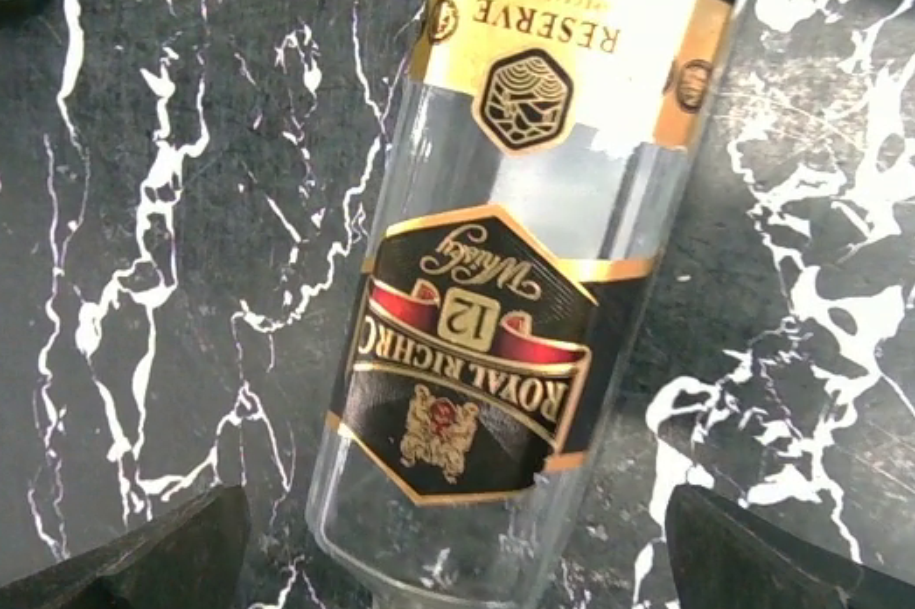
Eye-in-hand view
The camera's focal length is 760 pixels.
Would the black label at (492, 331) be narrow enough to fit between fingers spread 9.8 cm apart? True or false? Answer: True
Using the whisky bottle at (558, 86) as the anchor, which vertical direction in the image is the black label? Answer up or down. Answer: down
